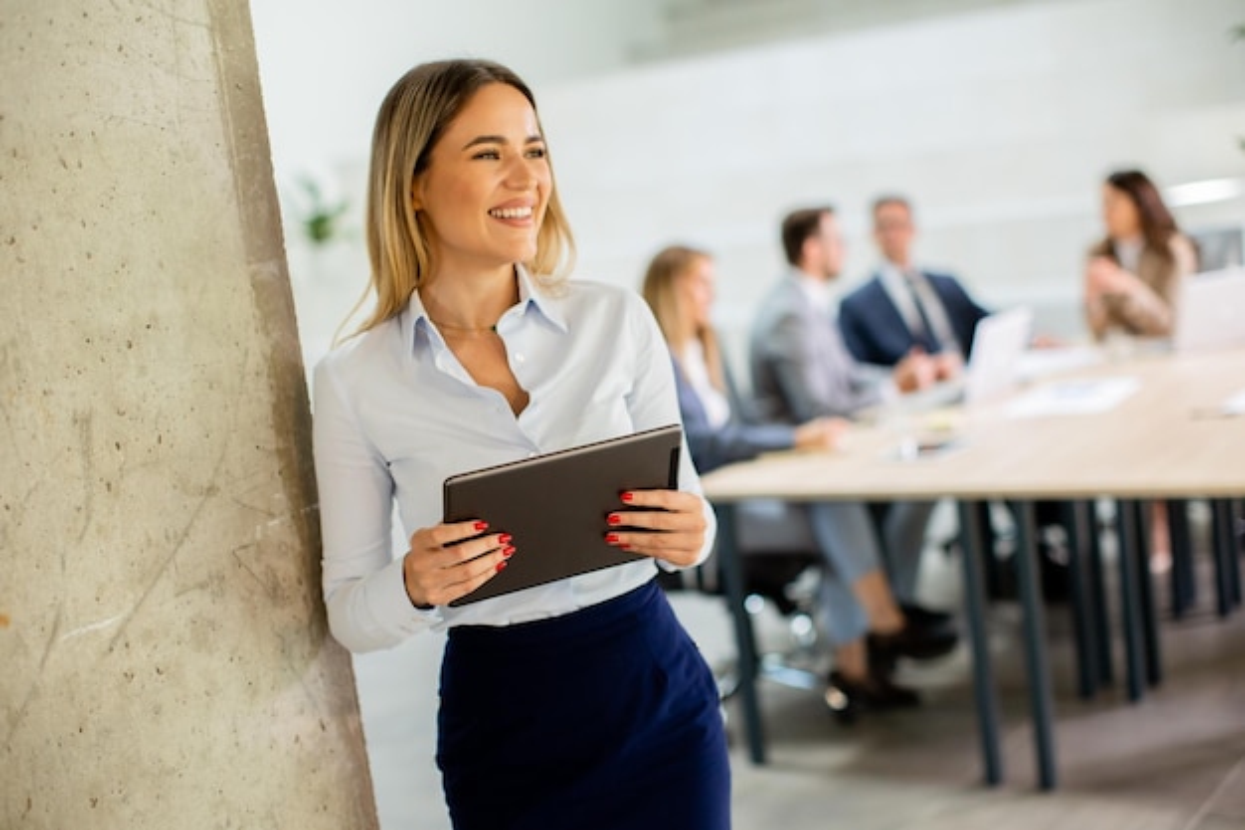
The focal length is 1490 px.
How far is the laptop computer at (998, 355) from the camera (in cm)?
472.3
